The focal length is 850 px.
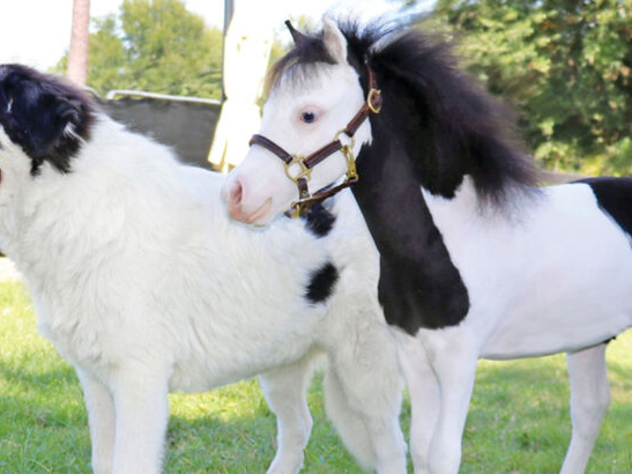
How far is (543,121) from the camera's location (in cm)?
2291

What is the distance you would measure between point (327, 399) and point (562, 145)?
2106 cm

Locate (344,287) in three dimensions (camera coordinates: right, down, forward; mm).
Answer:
(130, 227, 3815)

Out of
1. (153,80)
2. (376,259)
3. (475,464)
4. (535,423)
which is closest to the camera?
(376,259)

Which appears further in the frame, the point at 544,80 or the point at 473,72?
the point at 544,80

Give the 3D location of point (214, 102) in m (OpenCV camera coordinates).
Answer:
(-1.75, -2.32, 14.55)

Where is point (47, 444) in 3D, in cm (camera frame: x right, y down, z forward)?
(-149, 115, 467)

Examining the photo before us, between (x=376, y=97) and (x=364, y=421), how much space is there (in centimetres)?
183

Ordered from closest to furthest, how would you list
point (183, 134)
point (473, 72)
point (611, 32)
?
point (473, 72), point (183, 134), point (611, 32)

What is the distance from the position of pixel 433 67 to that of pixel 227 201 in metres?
0.88

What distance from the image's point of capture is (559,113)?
23010mm

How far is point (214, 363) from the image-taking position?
3.65 meters

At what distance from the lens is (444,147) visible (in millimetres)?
2913

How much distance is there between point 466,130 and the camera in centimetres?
294

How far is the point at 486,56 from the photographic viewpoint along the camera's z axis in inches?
828

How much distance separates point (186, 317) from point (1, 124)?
3.51ft

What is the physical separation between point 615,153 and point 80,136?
74.3 ft

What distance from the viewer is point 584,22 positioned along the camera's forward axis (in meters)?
23.5

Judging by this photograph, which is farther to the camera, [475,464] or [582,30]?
[582,30]

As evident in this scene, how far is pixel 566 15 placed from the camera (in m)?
23.3

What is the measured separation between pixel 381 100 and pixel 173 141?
1170cm

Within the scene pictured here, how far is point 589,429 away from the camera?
156 inches

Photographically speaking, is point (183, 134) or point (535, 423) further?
point (183, 134)
